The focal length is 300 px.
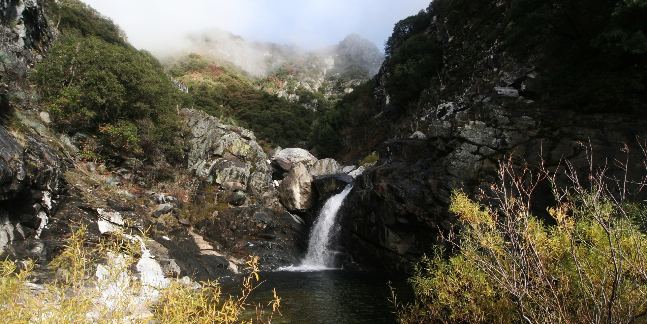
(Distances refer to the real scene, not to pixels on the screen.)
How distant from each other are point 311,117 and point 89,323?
4544 cm

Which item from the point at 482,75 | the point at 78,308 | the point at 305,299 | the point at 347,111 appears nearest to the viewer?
the point at 78,308

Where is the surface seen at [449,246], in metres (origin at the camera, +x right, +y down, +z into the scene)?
(4.41, 2.96, 10.38)

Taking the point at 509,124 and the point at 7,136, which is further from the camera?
the point at 509,124

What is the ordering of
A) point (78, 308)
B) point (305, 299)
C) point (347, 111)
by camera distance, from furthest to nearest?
point (347, 111) → point (305, 299) → point (78, 308)

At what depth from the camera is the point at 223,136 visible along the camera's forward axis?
22.5 m

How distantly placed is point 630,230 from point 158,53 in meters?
88.7

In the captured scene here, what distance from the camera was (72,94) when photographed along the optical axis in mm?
14797

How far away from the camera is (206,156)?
2162 cm

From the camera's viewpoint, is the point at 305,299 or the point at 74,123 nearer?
the point at 305,299

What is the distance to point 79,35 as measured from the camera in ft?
72.1

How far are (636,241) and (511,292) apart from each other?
1231 millimetres

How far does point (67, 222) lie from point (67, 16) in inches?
842

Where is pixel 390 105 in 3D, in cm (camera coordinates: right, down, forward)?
(700, -591, 3078)

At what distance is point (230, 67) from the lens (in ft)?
237

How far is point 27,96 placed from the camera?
47.1 feet

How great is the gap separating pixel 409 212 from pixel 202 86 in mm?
41534

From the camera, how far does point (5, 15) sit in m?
14.2

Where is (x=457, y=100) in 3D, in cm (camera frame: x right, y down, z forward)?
(974, -448, 2145)

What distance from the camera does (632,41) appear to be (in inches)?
339

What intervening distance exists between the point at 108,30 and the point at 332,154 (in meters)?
25.2

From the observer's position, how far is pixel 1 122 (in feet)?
32.6

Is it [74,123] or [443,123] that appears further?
[74,123]
